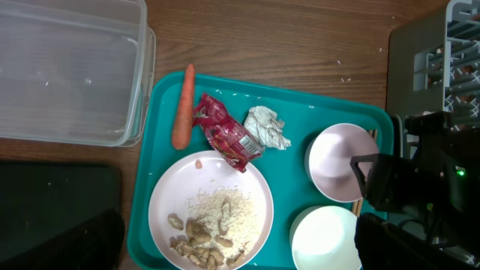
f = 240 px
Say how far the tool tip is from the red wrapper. Around 28.1 cm.
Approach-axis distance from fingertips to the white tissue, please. Around 26.3 cm.
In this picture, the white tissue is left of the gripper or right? Right.
